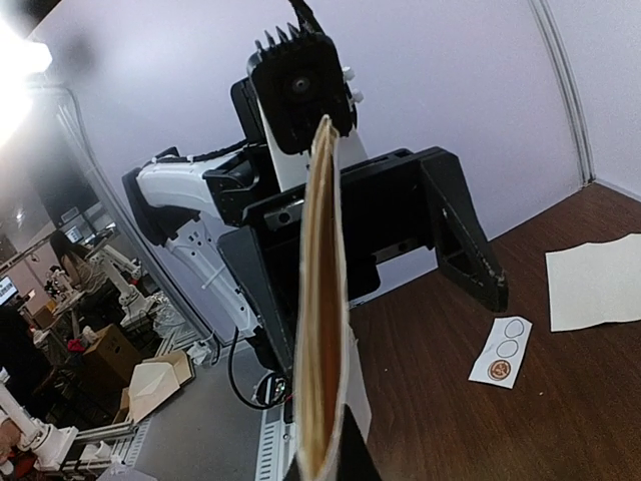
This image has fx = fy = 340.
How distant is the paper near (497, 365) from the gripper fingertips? 407 mm
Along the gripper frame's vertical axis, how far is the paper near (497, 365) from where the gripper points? down: 233 mm
